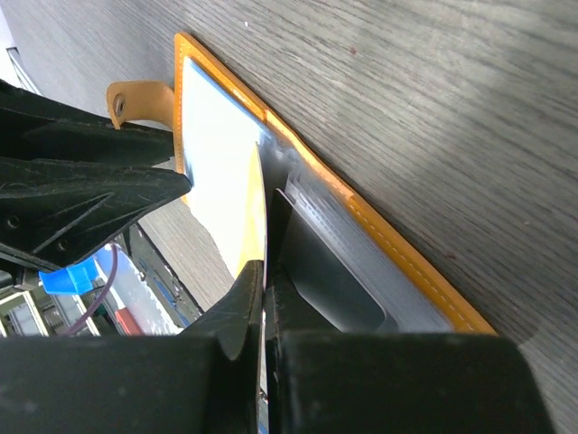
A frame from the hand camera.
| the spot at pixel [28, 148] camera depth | 18 cm. |
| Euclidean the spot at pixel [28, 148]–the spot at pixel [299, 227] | 14 cm. |
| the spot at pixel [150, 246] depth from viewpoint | 38 cm. |
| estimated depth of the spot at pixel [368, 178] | 11 cm. |
